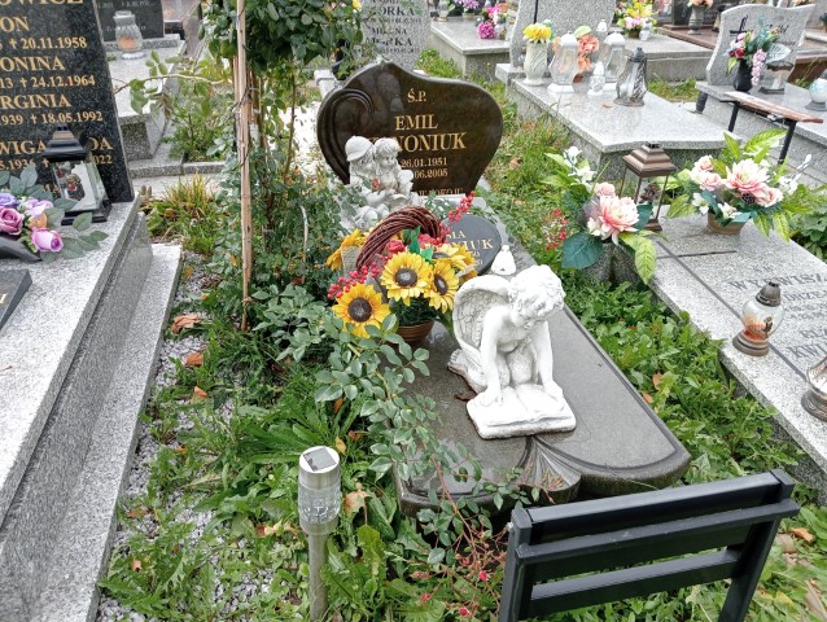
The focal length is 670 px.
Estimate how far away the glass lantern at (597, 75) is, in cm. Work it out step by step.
Endpoints: (599, 60), (594, 95)
Actual span ≈ 24.2 cm
Span in pixels = √((599 − 594)² + (95 − 60)²) = 35 px
Distance = focal length × actual span ÷ span in pixels = 670 × 24.2 ÷ 35 = 463.3 cm
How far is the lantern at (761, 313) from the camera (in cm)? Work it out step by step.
Endpoints: (776, 282), (744, 354)
Actual span ≈ 24.5 cm
Span in pixels = √((776 − 744)² + (354 − 282)²) = 79 px
Distance = focal length × actual span ÷ span in pixels = 670 × 24.5 ÷ 79 = 207.8 cm
